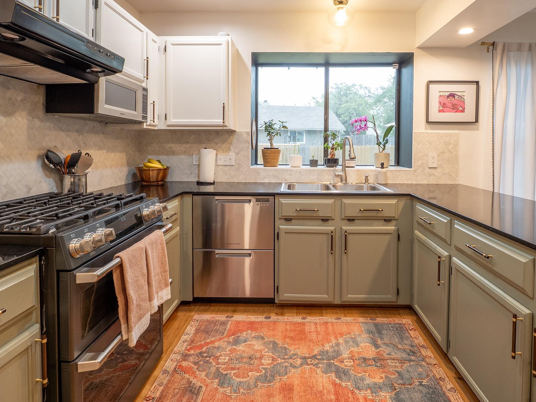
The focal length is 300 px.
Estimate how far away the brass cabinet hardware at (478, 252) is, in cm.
136.7
